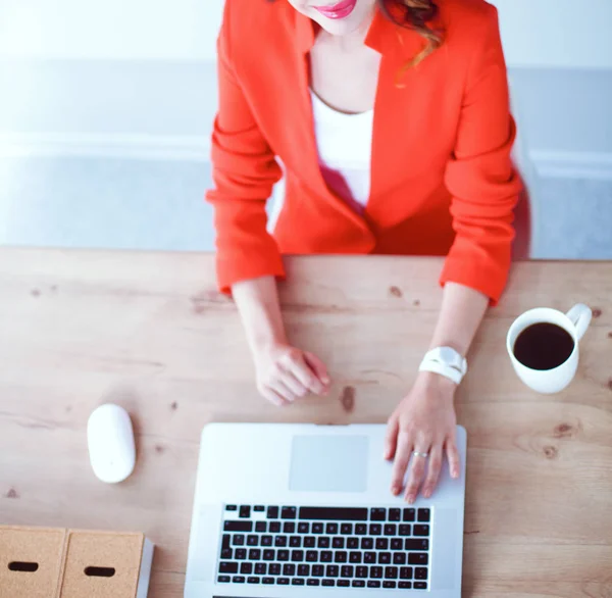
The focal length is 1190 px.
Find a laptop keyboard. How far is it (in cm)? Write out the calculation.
Location: (325, 547)
Edge pixels: (221, 545), (429, 547)
Span in pixels = √((429 - 221)² + (547 - 545)²) = 208 px
Actual span ≈ 27.0 cm
Distance = focal length × actual span / span in pixels = 1190 × 27.0 / 208 = 154.5 cm
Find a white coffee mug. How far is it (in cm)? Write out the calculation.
Location: (568, 365)
Edge pixels: (533, 389), (578, 303)
Span in pixels = √((578 - 533)² + (389 - 303)²) = 97 px
Actual span ≈ 12.6 cm
Distance = focal length × actual span / span in pixels = 1190 × 12.6 / 97 = 154.6 cm
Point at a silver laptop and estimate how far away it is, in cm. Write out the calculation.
Location: (317, 517)
Edge pixels: (195, 501), (462, 536)
Span in pixels = √((462 - 195)² + (536 - 501)²) = 269 px
Actual span ≈ 35.4 cm
Distance = focal length × actual span / span in pixels = 1190 × 35.4 / 269 = 156.6 cm
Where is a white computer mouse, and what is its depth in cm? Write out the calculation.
Location: (111, 443)
Edge pixels: (107, 403), (114, 483)
Span in pixels = √((114 - 107)² + (483 - 403)²) = 80 px
Actual span ≈ 11.0 cm
Distance = focal length × actual span / span in pixels = 1190 × 11.0 / 80 = 163.6 cm
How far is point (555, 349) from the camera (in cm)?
157.0
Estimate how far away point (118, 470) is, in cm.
163.3
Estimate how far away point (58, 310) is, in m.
1.793
